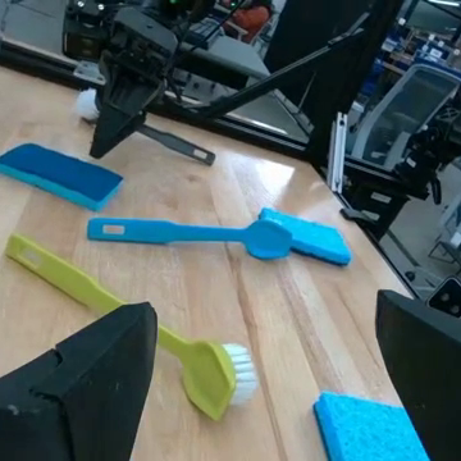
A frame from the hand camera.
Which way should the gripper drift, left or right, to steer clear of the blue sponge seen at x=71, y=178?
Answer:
Right
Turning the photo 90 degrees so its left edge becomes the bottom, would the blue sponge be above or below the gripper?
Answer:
Below
